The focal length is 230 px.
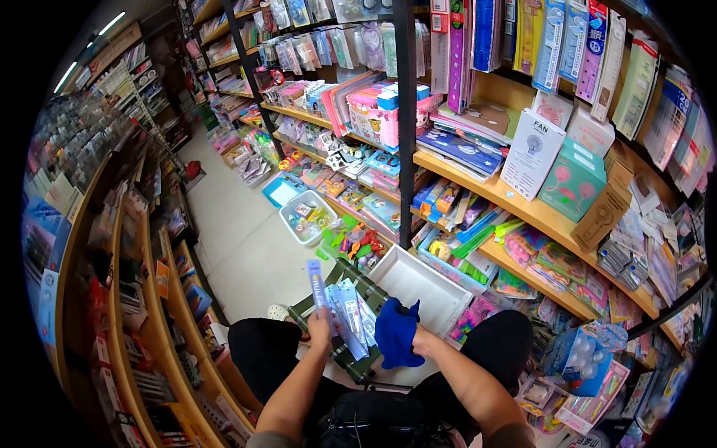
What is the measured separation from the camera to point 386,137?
535mm

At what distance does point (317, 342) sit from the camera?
0.441 meters

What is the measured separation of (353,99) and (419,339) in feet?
1.967

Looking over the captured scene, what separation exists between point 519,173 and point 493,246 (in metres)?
0.258

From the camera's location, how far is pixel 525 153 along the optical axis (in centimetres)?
38.1

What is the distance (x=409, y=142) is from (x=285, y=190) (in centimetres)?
106.1

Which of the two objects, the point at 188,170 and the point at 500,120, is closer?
the point at 500,120

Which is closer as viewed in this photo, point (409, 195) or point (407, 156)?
point (407, 156)

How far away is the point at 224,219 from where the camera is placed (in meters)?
1.312

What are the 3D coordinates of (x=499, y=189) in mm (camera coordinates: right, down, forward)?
(290, -81, 466)

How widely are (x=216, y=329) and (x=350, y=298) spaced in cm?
67.2

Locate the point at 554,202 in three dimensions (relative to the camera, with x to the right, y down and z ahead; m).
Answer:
(0.426, -0.051, 0.411)

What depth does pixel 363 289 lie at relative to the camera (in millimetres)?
649

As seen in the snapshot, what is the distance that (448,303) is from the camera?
0.901 m

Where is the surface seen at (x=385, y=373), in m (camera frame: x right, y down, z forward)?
(0.050, 0.571, 0.750)

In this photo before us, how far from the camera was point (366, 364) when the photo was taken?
53.0 cm

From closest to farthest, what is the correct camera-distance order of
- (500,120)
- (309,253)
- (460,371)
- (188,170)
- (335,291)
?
1. (460,371)
2. (500,120)
3. (335,291)
4. (309,253)
5. (188,170)

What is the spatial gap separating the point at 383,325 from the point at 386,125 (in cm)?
44.8

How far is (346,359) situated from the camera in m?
0.528

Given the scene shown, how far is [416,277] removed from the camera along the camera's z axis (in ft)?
3.212

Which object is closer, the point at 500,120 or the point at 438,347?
the point at 438,347

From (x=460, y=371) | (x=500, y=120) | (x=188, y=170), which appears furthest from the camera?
(x=188, y=170)

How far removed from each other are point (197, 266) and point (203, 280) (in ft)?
0.482
